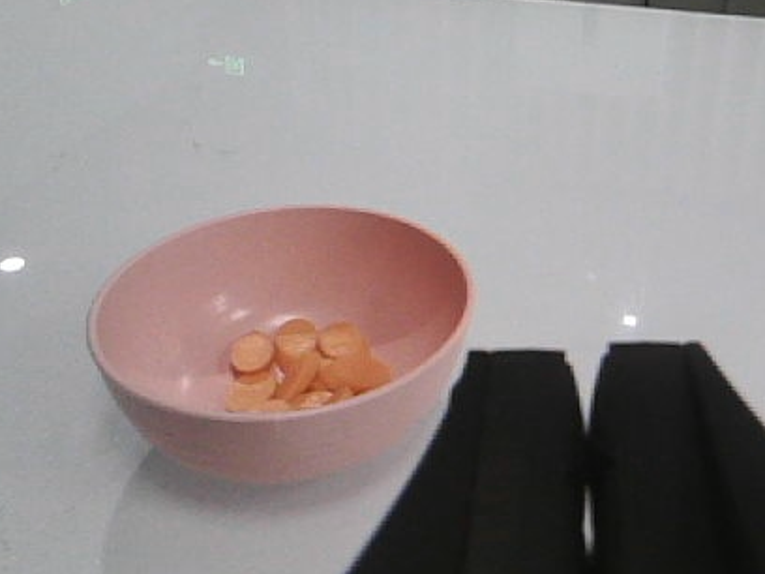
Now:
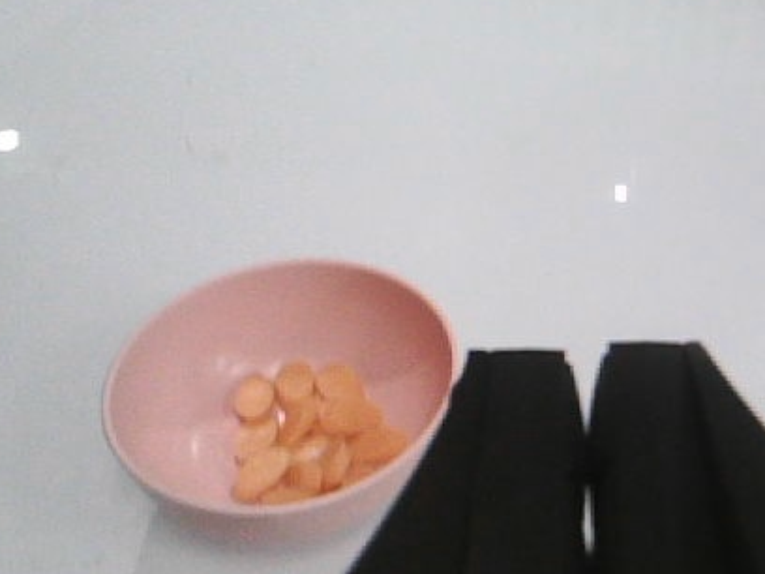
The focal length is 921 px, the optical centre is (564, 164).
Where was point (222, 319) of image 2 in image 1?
[221, 264]
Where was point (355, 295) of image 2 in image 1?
[364, 245]
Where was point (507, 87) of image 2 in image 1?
[521, 97]
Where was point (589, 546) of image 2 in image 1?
on the gripper
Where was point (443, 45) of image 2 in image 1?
[456, 63]
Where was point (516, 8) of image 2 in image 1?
[529, 35]
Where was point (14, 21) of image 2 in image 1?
[23, 36]
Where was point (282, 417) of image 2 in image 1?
[281, 374]
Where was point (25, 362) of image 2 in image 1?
[7, 324]
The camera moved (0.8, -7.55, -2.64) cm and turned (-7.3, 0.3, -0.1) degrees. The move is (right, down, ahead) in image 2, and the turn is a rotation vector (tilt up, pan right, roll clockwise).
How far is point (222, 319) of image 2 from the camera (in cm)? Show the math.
Match in image 1: (221, 264)
Lens distortion: small
Without the rotation = (221, 264) rotated by (7.3, -0.3, 0.1) degrees = (217, 146)
Shift in y = 146 - 319 = -173 px
Pixels from centre = 146 - 164 = -18 px
Depth = (focal length * move down - pixels from centre * move ahead) / shift = (921 * (-7.55) - (-18) * (-2.64)) / (-173) = (-6953.55 - 47.52) / (-173) = -7001.07 / (-173) = 40.5 cm
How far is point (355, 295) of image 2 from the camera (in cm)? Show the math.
Match in image 1: (364, 245)
Lens distortion: small
Without the rotation = (364, 245) rotated by (7.3, -0.3, 0.1) degrees = (360, 127)
Shift in y = 127 - 295 = -168 px
Pixels from centre = 127 - 164 = -37 px
Depth = (focal length * move down - pixels from centre * move ahead) / shift = (921 * (-7.55) - (-37) * (-2.64)) / (-168) = (-6953.55 - 97.68) / (-168) = -7051.23 / (-168) = 42.0 cm
